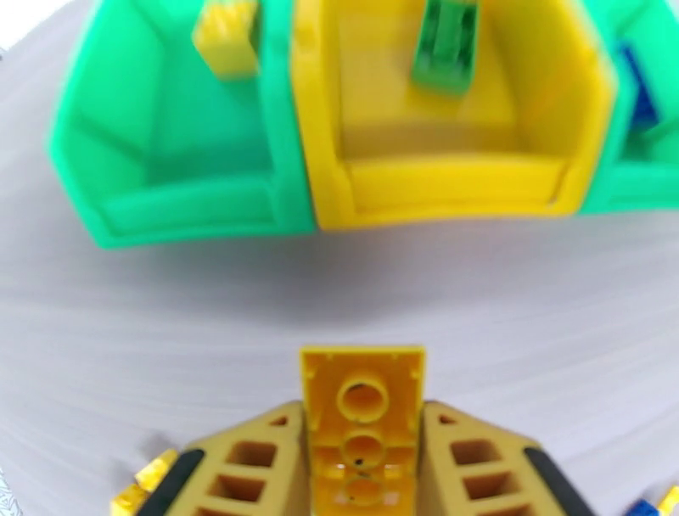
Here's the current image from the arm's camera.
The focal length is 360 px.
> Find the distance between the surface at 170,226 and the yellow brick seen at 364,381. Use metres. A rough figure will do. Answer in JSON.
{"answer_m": 0.11}
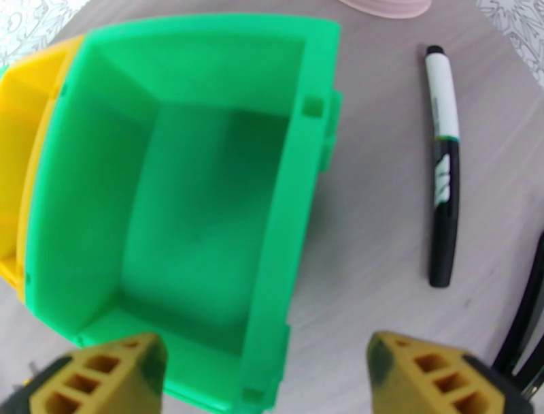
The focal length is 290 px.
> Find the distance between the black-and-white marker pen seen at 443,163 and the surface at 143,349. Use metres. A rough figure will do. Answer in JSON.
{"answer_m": 0.16}
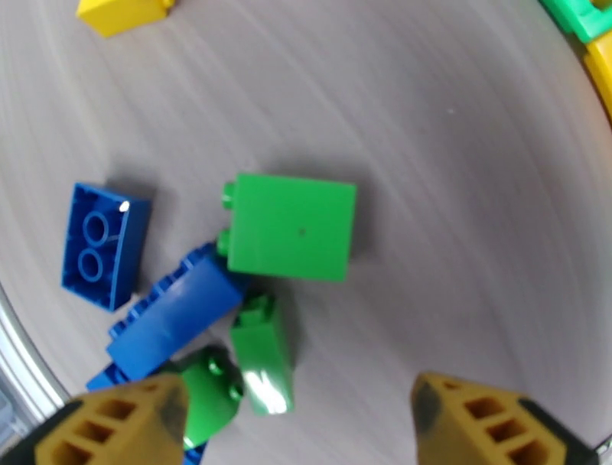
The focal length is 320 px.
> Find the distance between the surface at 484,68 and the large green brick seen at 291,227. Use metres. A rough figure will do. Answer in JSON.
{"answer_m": 0.13}
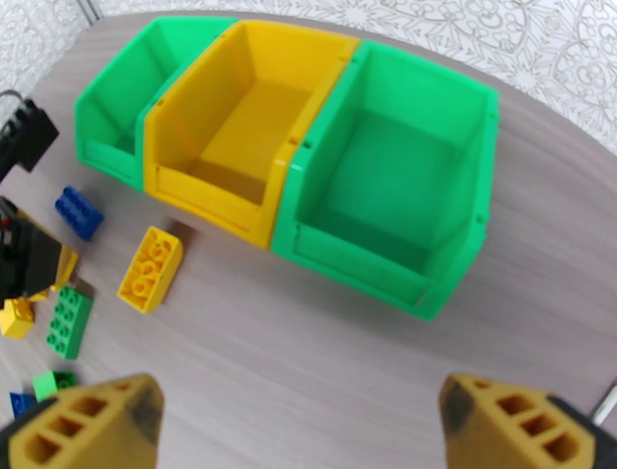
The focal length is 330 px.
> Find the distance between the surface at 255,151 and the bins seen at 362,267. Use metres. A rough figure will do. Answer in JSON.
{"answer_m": 0.15}
